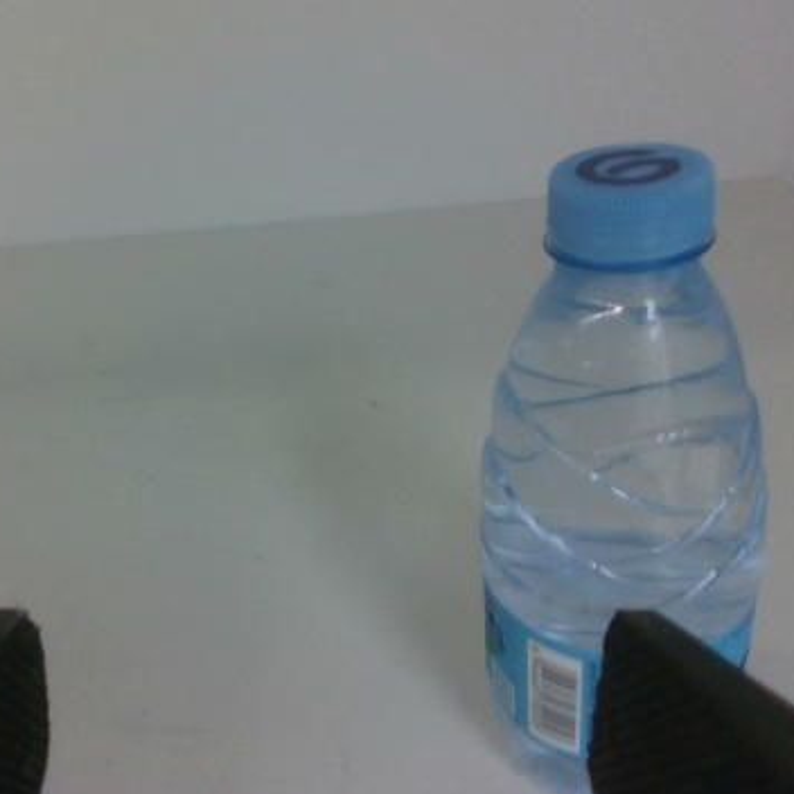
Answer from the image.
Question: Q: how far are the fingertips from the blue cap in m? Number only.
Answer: 0.115

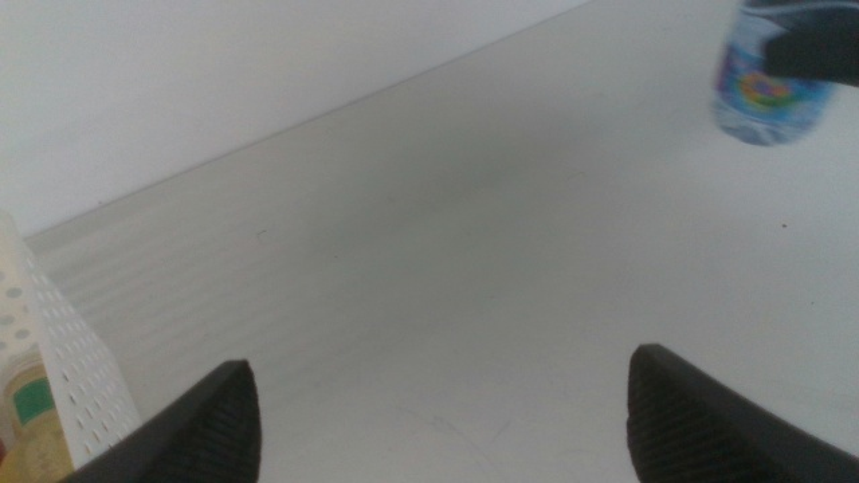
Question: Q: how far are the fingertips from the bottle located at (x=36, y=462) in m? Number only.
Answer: 0.315

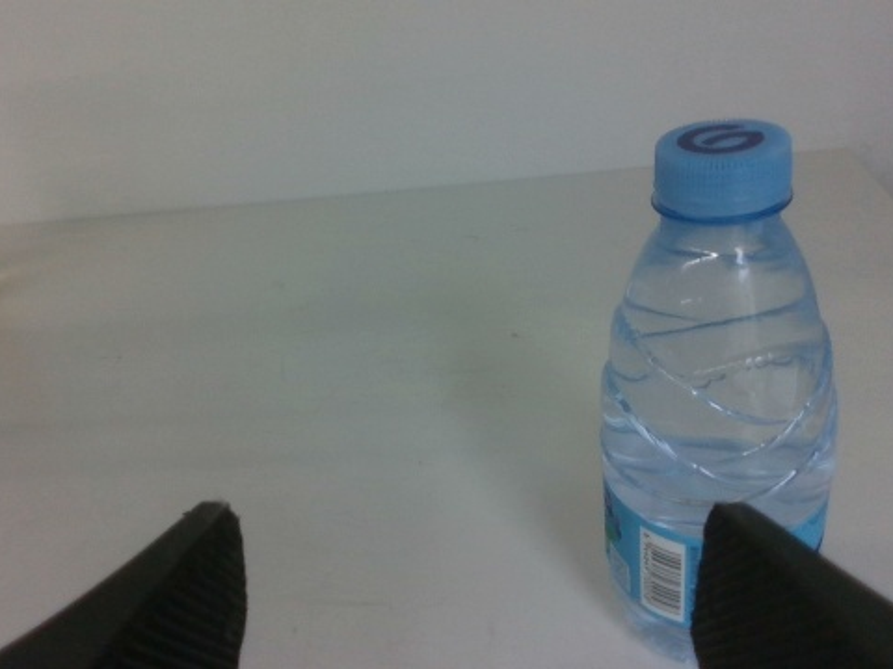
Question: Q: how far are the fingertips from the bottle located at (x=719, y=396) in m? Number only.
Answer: 0.110

